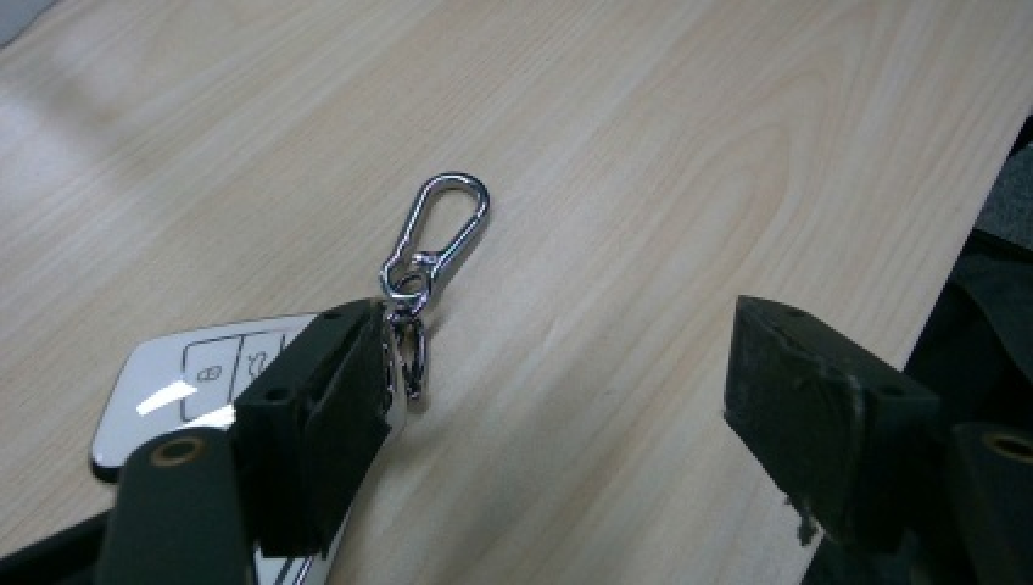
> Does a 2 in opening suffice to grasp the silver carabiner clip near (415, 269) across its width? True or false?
true
